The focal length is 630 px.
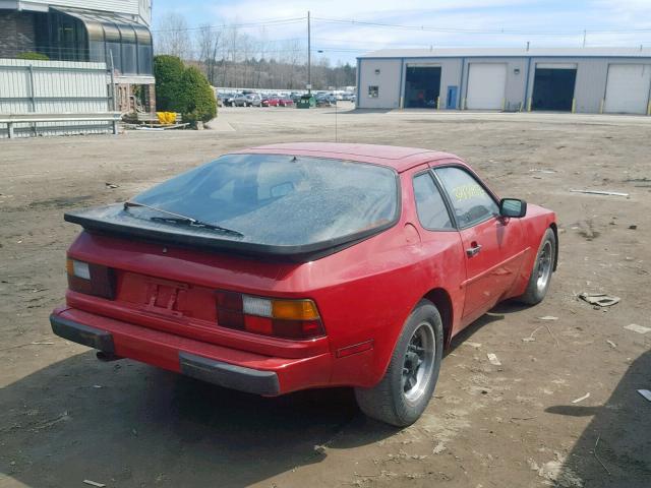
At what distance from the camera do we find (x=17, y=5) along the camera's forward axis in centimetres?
2681

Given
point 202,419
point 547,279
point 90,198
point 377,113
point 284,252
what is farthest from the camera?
point 377,113

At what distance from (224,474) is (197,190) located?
5.79 ft

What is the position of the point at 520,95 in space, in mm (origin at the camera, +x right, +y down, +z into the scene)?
(17571, -13442, 56531)

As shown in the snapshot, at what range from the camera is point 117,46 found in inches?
1099

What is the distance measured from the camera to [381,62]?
6172 centimetres

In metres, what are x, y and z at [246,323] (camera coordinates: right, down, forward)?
(-0.39, 0.40, 3.11)

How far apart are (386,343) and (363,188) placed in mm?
998

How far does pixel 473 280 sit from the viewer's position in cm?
434

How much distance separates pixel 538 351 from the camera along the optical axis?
4891 mm

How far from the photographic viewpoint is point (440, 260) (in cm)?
386

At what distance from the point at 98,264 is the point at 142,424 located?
97 cm

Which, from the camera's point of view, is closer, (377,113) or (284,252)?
(284,252)

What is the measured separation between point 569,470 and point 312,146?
2661 millimetres

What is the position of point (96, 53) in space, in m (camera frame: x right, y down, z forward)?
(-9.92, -8.25, 27.11)

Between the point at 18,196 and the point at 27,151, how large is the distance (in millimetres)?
6457

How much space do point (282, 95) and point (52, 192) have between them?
69.2 m

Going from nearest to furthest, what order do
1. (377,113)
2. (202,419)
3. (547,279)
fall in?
(202,419)
(547,279)
(377,113)

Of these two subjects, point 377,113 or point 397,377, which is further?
point 377,113

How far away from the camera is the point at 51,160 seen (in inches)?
592

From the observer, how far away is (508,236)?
500 cm

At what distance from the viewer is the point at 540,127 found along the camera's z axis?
3384 cm
